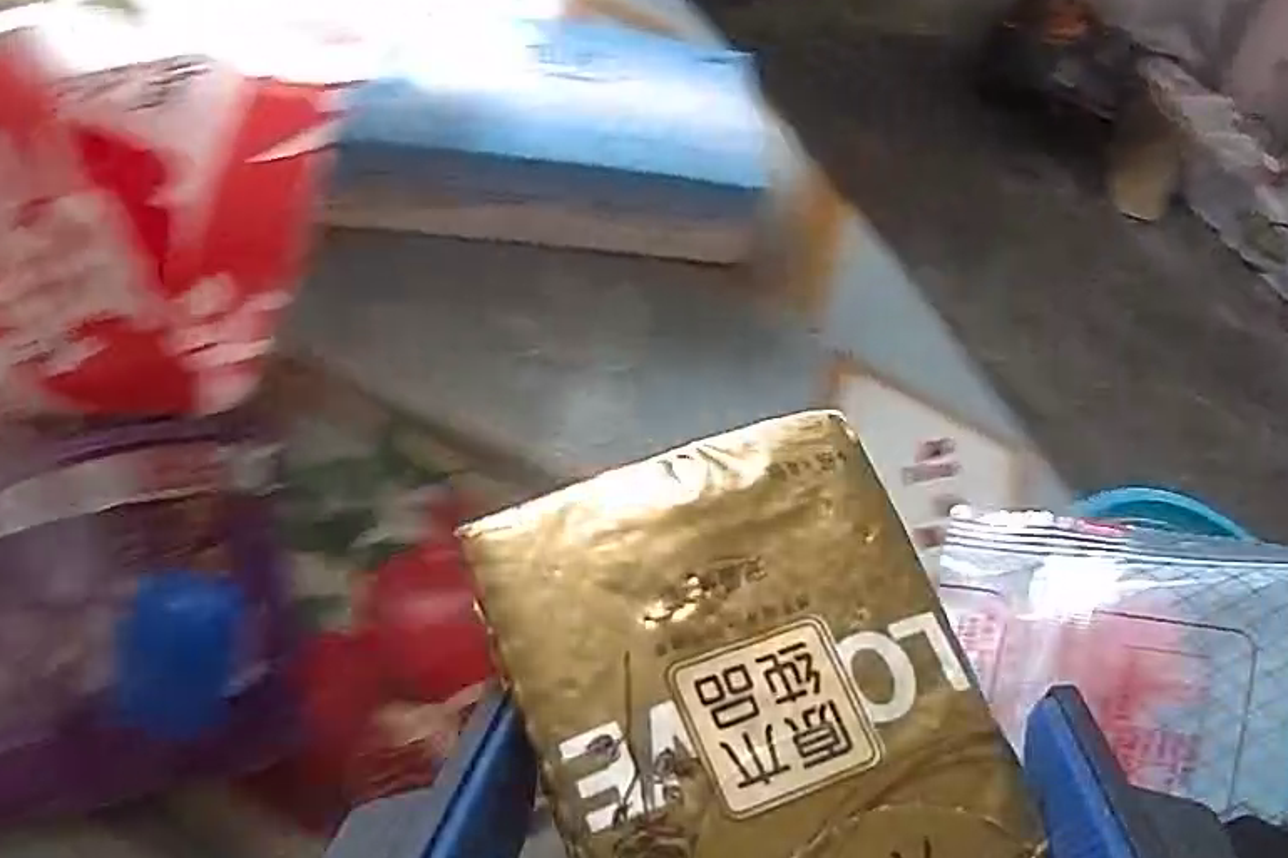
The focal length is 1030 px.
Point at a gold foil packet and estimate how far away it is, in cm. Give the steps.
Pixel: (782, 758)
Endpoints: (560, 829), (965, 664)
Size in pixels = sqrt((965 - 560)^2 + (829 - 664)^2) = 437 px
Actual size ≈ 4.8 cm
Depth = focal length * actual size / size in pixels = 1030 * 4.8 / 437 = 11.3 cm
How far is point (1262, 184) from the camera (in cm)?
131.2
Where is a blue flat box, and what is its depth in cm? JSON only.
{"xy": [564, 131], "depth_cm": 28.0}
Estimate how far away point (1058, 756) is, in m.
0.101
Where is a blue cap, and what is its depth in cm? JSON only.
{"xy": [181, 654], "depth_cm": 16.1}
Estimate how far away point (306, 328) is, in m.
0.237
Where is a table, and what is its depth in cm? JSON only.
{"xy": [614, 331], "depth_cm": 26.8}
